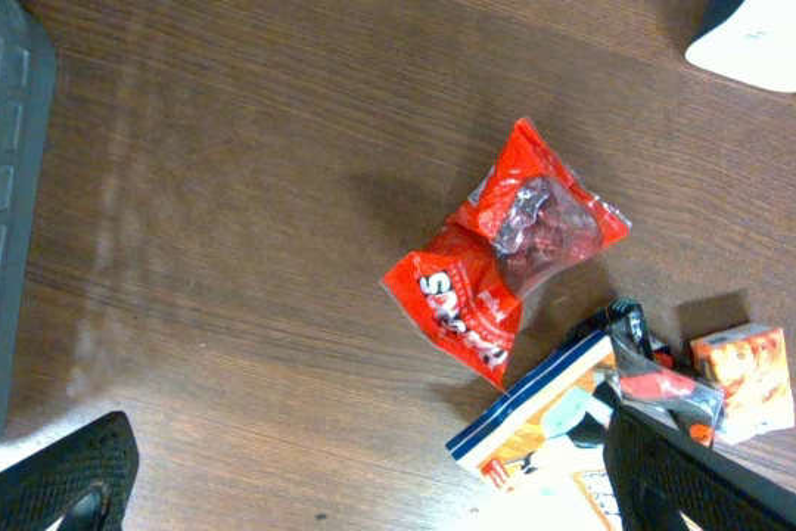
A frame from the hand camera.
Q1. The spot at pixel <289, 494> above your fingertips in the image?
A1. Nope

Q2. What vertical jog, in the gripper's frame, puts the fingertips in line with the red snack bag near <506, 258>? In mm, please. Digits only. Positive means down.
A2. 62

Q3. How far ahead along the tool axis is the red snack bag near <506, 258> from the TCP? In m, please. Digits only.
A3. 0.214

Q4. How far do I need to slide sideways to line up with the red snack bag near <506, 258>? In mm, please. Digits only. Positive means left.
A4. -87

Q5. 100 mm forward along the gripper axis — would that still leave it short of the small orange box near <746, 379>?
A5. Yep

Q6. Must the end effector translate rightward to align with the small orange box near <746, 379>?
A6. Yep

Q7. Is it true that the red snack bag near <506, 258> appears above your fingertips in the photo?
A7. Yep

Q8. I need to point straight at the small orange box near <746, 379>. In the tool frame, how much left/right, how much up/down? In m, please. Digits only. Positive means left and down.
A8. (-0.259, 0.143)

